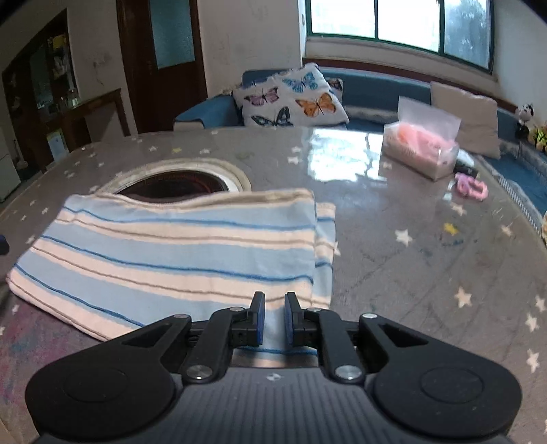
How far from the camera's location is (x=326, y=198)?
30.8cm

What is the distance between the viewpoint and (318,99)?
132.1cm

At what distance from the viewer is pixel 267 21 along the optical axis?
53.53 inches

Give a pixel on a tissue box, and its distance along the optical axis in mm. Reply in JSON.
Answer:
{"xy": [422, 150], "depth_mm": 335}

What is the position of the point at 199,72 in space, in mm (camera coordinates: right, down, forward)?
(-594, -1339, 1695)

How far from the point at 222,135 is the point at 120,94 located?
2.284 meters

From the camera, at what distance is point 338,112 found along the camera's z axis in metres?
1.336

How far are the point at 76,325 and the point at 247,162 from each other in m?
0.337

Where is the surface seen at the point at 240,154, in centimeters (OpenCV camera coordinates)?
(-5.7, -14.5, 42.7)

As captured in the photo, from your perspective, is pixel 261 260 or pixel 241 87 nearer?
pixel 261 260

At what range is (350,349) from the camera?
0.067m

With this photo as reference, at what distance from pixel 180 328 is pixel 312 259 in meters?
0.150

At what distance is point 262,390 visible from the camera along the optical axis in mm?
50

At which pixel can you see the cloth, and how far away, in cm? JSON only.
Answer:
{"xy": [171, 253], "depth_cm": 24.3}

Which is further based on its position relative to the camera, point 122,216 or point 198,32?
point 198,32

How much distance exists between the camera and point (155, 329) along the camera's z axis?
0.078 metres

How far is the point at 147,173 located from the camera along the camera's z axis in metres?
0.410

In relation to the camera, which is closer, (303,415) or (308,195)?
(303,415)

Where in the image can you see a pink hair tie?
(472, 186)

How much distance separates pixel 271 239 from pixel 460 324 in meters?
0.192
